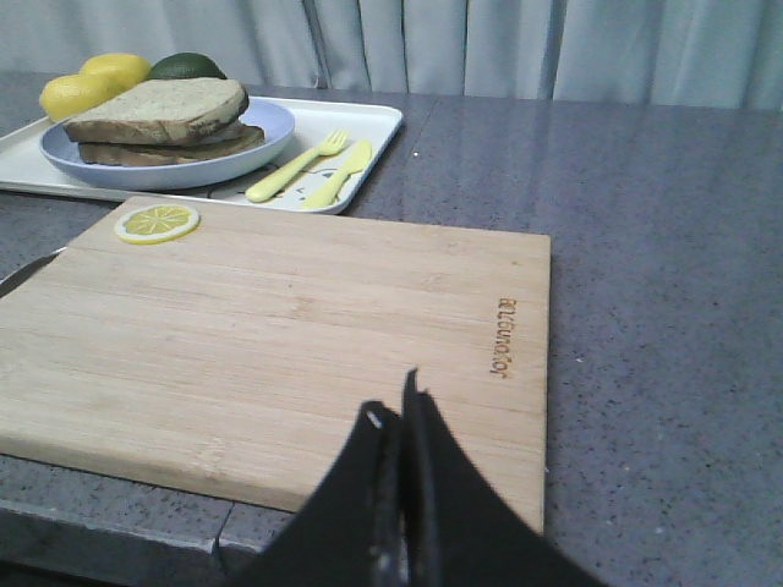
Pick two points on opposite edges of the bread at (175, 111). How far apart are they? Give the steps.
Physical size ≈ 14.4 cm
Edges: (86, 111), (242, 111)
Size in pixels = 242 - 86 = 156 px
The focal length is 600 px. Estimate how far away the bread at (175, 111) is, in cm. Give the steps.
Depth = focal length * physical size / size in pixels = 600 * 14.4 / 156 = 55.4 cm
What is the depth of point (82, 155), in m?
0.531
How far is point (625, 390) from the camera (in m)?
0.321
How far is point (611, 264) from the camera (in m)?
0.425
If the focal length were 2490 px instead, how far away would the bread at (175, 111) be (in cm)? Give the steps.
Depth = focal length * physical size / size in pixels = 2490 * 14.4 / 156 = 229.8 cm
